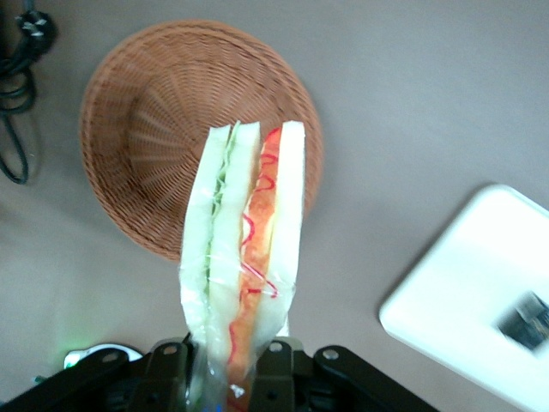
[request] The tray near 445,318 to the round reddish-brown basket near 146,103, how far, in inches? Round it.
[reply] 21 in
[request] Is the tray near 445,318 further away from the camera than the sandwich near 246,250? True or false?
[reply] True
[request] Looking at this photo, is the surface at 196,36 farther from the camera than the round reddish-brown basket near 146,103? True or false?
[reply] False
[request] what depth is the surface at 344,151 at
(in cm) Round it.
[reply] 44 cm
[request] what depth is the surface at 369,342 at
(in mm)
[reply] 535 mm
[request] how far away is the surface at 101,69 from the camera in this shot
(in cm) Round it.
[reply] 37 cm
